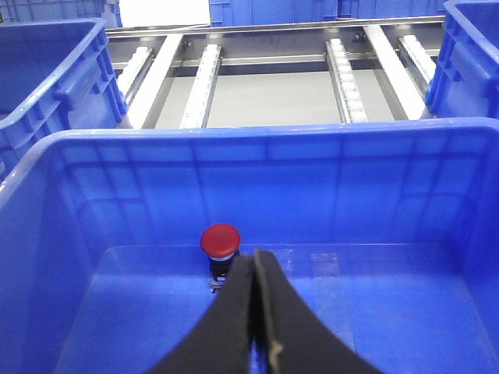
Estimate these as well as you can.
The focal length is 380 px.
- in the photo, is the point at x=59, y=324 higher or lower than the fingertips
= Lower.
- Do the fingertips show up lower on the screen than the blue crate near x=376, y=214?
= Yes.
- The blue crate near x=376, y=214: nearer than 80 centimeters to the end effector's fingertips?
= Yes.
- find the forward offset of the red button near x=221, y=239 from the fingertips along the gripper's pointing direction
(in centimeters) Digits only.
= 22.7
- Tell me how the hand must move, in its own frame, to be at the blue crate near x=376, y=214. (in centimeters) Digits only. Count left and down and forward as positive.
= -13.4, 11.0, 27.5
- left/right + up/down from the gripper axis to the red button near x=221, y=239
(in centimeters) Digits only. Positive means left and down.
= 3.0, 11.4
